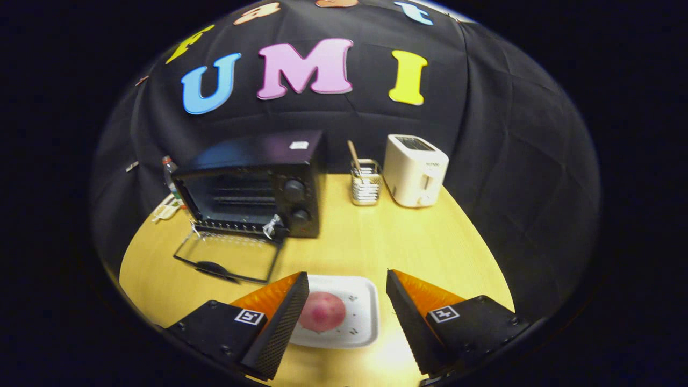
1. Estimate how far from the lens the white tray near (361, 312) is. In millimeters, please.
219 millimetres from the camera.
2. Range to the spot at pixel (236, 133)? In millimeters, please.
The depth is 572 millimetres.
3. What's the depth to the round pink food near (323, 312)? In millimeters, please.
About 212 millimetres.
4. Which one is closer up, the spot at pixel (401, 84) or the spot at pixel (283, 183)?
The spot at pixel (283, 183), it seems.
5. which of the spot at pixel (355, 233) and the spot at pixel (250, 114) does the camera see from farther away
The spot at pixel (250, 114) is the more distant one.
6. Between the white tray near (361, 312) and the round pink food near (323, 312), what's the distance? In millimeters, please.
About 62 millimetres.
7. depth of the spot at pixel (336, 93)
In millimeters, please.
Looks like 538 millimetres.
